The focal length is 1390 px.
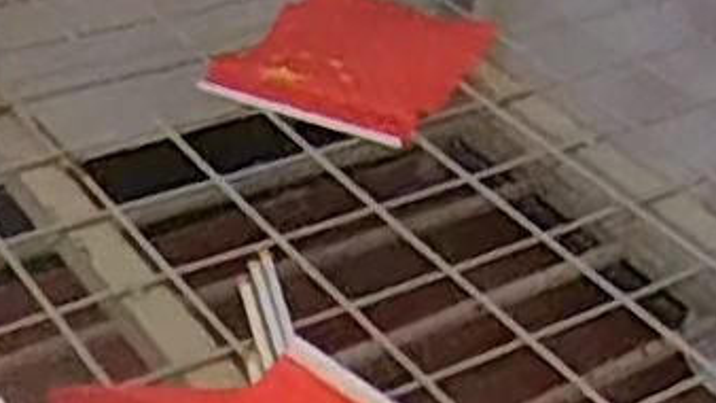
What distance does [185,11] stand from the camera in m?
0.95

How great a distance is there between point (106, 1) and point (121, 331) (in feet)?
1.15

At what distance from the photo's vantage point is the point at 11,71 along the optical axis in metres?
0.86

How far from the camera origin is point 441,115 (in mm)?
861

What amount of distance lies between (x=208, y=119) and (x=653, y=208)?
10.42 inches

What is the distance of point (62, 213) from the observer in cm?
74.1

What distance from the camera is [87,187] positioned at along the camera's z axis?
75.8 cm

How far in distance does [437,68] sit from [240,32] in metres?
0.13

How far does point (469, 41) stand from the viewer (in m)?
0.96

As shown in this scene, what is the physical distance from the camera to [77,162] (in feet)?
2.54

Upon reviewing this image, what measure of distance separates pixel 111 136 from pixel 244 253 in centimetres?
13.2

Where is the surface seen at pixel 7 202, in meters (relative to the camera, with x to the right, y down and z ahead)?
(-0.191, 0.001, 0.750)

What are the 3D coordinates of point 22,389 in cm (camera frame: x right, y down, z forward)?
(-15.3, 8.5, 62.6)

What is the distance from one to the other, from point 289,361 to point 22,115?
290mm

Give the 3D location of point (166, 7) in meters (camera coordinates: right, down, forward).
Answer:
(-0.133, -0.134, 0.955)

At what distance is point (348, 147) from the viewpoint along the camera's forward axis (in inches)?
32.46

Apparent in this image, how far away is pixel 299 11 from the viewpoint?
95.6cm
